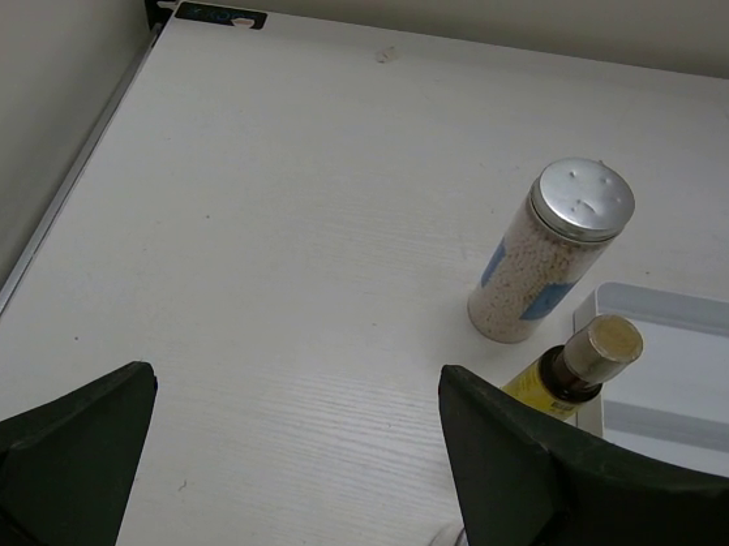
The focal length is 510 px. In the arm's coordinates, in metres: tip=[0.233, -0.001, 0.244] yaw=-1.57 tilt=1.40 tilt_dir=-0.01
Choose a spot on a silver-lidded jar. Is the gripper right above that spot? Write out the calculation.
Silver-lidded jar: pixel (578, 207)
Going straight down, the gripper lands at: (288, 509)
Gap right in the picture ~ 0.164 m
Gap up in the picture ~ 0.146 m
Picture right, in the arm's axes = (cos(yaw), sin(yaw)) = (cos(-1.57), sin(-1.57)) = (0.001, -1.000)
Picture up, in the arm's axes = (-sin(yaw), cos(yaw)) = (1.000, 0.001)
Move = gap right * picture right + gap up * picture up = 0.164 * (0.001, -1.000) + 0.146 * (1.000, 0.001) = (0.146, -0.164) m
Goal = tip + move = (0.233, -0.001) + (0.146, -0.164) = (0.379, -0.165) m
Distance to move = sqrt(0.146**2 + (-0.164)**2) = 0.220 m
Lined up (within 0.02 m)? 0.220 >= 0.02, so no
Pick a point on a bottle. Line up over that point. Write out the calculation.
Bottle: pixel (566, 377)
Going straight down, the gripper lands at: (288, 509)
Gap right in the picture ~ 0.150 m
Gap up in the picture ~ 0.052 m
Picture right, in the arm's axes = (cos(yaw), sin(yaw)) = (cos(-1.57), sin(-1.57)) = (0.001, -1.000)
Picture up, in the arm's axes = (-sin(yaw), cos(yaw)) = (1.000, 0.001)
Move = gap right * picture right + gap up * picture up = 0.150 * (0.001, -1.000) + 0.052 * (1.000, 0.001) = (0.052, -0.150) m
Goal = tip + move = (0.233, -0.001) + (0.052, -0.150) = (0.285, -0.151) m
Distance to move = sqrt(0.052**2 + (-0.150)**2) = 0.159 m
Lined up already (within 0.02 m)? 0.159 >= 0.02, so no
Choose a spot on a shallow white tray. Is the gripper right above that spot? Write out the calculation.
Shallow white tray: pixel (670, 409)
Going straight down, the gripper lands at: (288, 509)
Gap right in the picture ~ 0.291 m
Gap up in the picture ~ 0.074 m
Picture right, in the arm's axes = (cos(yaw), sin(yaw)) = (cos(-1.57), sin(-1.57)) = (0.001, -1.000)
Picture up, in the arm's axes = (-sin(yaw), cos(yaw)) = (1.000, 0.001)
Move = gap right * picture right + gap up * picture up = 0.291 * (0.001, -1.000) + 0.074 * (1.000, 0.001) = (0.074, -0.291) m
Goal = tip + move = (0.233, -0.001) + (0.074, -0.291) = (0.307, -0.292) m
Distance to move = sqrt(0.074**2 + (-0.291)**2) = 0.300 m
Lined up (within 0.02 m)? 0.300 >= 0.02, so no
